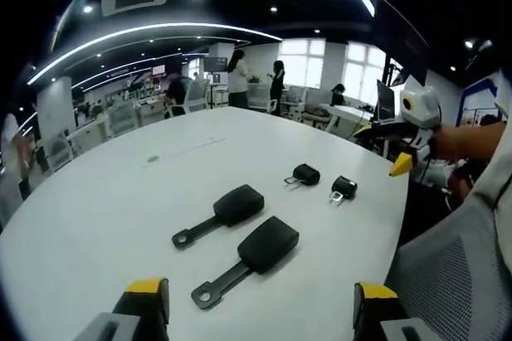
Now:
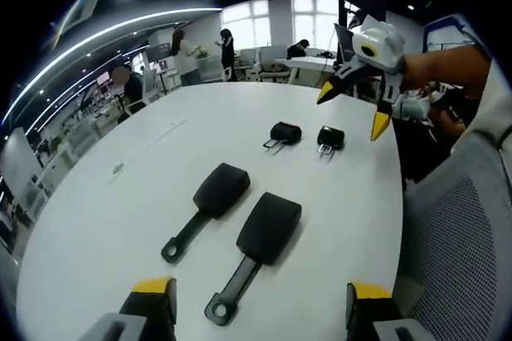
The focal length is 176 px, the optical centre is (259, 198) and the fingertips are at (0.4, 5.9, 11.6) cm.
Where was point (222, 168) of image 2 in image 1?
[245, 188]
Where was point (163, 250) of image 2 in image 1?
[174, 236]
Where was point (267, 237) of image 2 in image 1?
[264, 250]
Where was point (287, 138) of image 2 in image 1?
[306, 179]
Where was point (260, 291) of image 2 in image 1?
[247, 292]
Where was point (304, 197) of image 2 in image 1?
[306, 229]
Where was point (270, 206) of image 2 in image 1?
[274, 227]
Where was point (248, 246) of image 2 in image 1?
[246, 252]
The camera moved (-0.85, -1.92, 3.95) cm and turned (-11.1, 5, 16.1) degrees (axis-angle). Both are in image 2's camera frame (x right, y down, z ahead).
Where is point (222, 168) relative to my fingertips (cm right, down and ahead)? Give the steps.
Match in image 1: (245, 188)
Lens distortion: small
Corrected for the turn = (245, 188) rotated by (11.1, -5, -16.1) degrees = (222, 160)
Disparity in y = 160 - 168 = -8 px, too small to triangulate
Depth by eye ≈ 23.5 cm
Right of the camera ≈ -5.0 cm
Down from the camera ≈ -4.2 cm
From the fingertips = (right, down, depth) - fingertips = (-5.0, -4.2, 23.5) - (0.4, 5.9, 11.6) = (-5.4, -10.1, 11.9) cm
Would the fingertips close on that exact spot? no
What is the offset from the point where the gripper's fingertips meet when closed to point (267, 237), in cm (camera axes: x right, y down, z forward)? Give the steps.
Match in image 1: (264, 250)
Lens distortion: small
Corrected for the turn = (264, 250) rotated by (11.1, -5, -16.1) degrees = (258, 214)
Disparity in y = 214 - 237 = -23 px
Pixels from centre = 214 - 198 = 16 px
Depth = (focal length * move down - pixels from centre * move ahead) / disparity = (176 * (-1.92) - 16 * 3.95) / (-23) = (-337.92 - 63.2) / (-23) = -401.12 / (-23) = 17.4 cm
Right of the camera = (x - centre x) * depth / focal length = (267 - 259) * 17.4 / 176 = 0.8 cm
Down from the camera = (y - centre y) * depth / focal length = (237 - 198) * 17.4 / 176 = 3.9 cm
From the fingertips = (right, down, depth) - fingertips = (0.8, 3.9, 17.4) - (0.4, 5.9, 11.6) = (0.4, -2.0, 5.8) cm
Would the fingertips close on that exact spot? no
